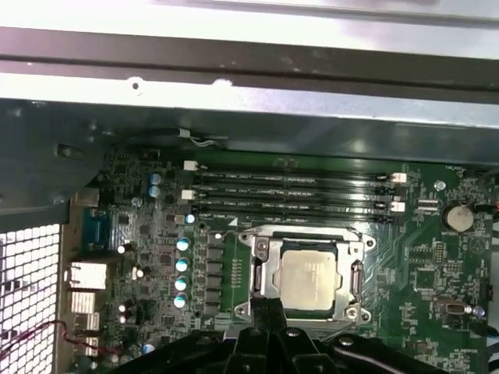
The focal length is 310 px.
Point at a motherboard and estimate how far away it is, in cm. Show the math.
Location: (371, 248)
Edges: (82, 257), (489, 263)
Size in the image = sqrt((489 - 82)^2 + (263 - 257)^2) = 407 px
Real size: about 29.9 cm
Distance from the camera = focal length * real size / size in the image = 310 * 29.9 / 407 = 22.8 cm
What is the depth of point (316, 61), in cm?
8.1
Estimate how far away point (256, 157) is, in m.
0.229
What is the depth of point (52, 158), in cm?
13.8
